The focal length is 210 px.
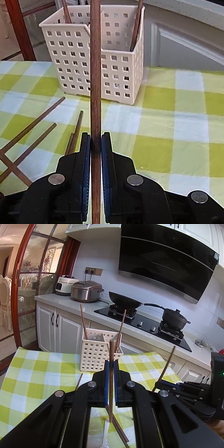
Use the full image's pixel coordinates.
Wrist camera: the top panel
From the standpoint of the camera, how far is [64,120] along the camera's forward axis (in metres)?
0.342

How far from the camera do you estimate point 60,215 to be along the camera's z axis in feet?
0.223

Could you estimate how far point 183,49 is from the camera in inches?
23.31

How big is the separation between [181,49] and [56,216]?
2.051ft

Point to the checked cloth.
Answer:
[211, 136]

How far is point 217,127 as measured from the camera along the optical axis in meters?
0.302

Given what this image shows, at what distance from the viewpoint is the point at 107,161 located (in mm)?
98

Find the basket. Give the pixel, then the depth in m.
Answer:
(115, 76), 0.317 m

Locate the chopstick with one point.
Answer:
(95,82)

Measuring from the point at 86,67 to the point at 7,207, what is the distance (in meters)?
0.274

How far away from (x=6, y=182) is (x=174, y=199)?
0.874ft

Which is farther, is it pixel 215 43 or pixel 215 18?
pixel 215 43

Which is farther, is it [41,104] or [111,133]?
[41,104]

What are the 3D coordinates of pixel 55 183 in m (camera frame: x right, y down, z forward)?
(-0.022, 0.029, 0.077)

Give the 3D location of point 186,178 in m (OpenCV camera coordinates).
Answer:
(0.101, 0.090, 0.254)

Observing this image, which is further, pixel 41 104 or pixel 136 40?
pixel 41 104

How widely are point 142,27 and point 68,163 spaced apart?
26.2cm

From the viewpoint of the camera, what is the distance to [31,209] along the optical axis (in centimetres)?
6.3

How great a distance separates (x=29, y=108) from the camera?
0.368 m

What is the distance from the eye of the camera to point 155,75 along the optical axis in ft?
1.322
